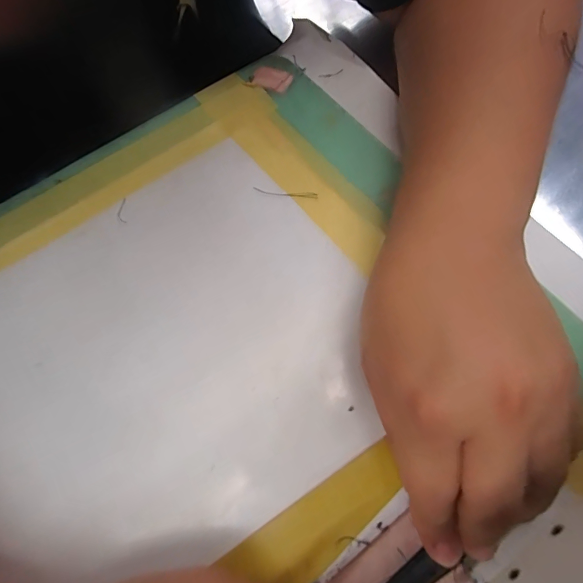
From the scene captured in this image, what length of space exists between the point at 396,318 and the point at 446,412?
0.131ft

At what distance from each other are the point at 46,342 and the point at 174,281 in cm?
8.5

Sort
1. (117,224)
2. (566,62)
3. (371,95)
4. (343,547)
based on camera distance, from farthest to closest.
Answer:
(371,95), (117,224), (566,62), (343,547)

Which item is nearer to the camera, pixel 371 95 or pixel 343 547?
pixel 343 547

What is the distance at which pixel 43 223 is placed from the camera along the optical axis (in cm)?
25.1

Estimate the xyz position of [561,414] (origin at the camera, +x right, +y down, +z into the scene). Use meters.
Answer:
(0.100, 0.045, 0.131)

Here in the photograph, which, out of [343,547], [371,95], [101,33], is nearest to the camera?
[343,547]

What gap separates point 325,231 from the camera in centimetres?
23.8

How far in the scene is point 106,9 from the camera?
0.412m

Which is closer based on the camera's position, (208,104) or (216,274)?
(216,274)

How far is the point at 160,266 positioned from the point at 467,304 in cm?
18.7

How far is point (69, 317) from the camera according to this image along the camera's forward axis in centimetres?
22.4

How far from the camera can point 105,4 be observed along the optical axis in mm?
409

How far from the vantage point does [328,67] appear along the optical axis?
0.951 ft

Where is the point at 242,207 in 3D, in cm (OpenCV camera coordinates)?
(-3.5, -6.0, 25.2)

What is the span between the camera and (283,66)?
0.290 meters

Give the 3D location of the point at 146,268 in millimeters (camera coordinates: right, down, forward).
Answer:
(-97, -16, 237)

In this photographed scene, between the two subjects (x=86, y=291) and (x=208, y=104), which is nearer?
(x=86, y=291)

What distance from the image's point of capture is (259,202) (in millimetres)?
251

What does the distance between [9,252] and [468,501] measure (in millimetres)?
301

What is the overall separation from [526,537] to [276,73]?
1.093 ft

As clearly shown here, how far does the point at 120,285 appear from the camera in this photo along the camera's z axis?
230mm

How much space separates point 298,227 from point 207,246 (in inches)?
2.53
